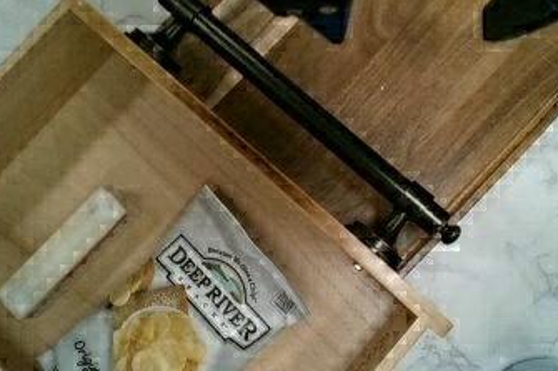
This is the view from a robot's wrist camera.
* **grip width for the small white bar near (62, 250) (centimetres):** 3.0
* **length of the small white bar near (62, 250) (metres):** 0.116
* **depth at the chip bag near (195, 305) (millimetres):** 388
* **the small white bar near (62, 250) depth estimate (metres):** 0.403
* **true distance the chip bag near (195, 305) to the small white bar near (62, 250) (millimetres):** 115
